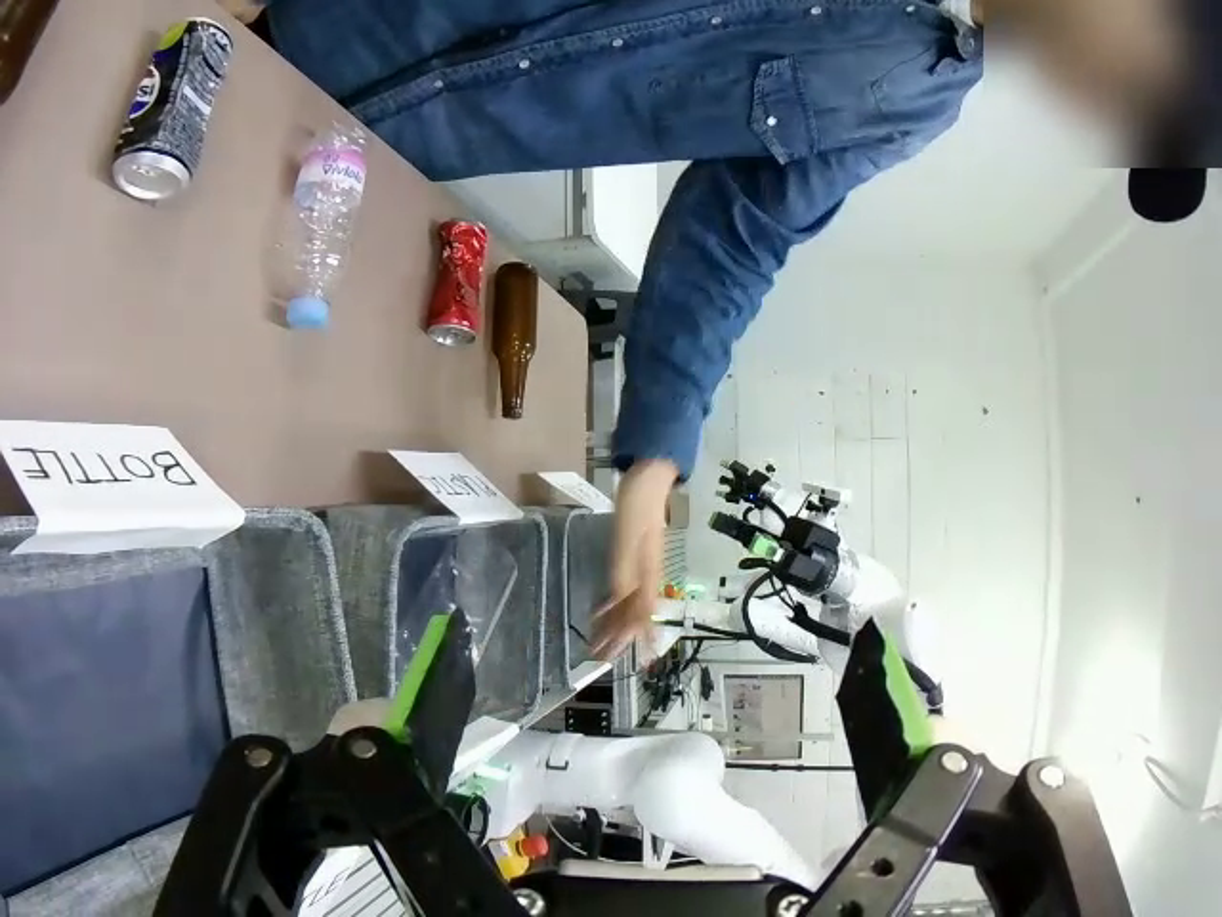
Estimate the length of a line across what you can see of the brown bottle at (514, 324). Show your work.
Physical size ≈ 19.7 cm
Opposite edges: (510, 417), (517, 263)
Apparent size = sqrt((517 - 510)^2 + (417 - 263)^2) = 154 px
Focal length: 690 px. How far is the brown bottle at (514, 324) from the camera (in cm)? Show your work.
Depth = focal length * physical size / apparent size = 690 * 19.7 / 154 = 88.3 cm
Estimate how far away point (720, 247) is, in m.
0.655
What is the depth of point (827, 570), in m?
0.892
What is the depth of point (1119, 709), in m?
2.057
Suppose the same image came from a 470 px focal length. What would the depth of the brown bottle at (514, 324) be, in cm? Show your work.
Depth = focal length * physical size / apparent size = 470 * 19.7 / 154 = 60.1 cm
